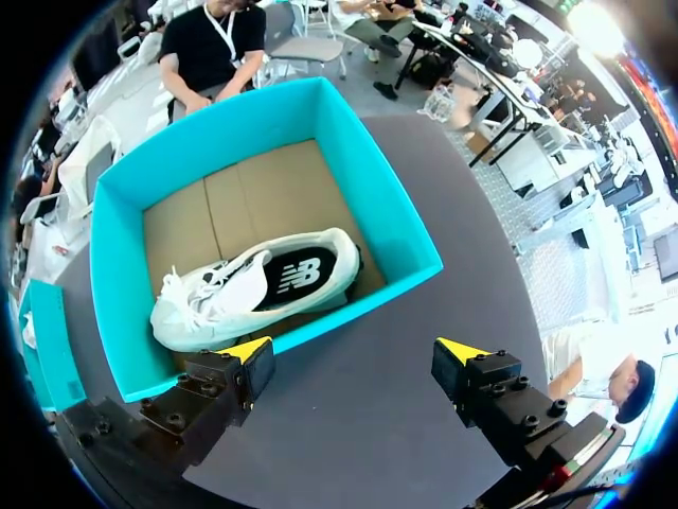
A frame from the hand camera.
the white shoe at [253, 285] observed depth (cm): 18.2
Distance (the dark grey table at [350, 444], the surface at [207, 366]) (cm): 32.1
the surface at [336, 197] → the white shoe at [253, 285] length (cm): 20.9
